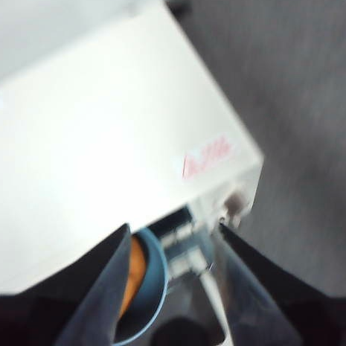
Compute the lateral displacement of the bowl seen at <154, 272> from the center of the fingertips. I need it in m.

0.021m left.

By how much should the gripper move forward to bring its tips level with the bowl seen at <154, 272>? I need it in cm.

About 17.4cm.

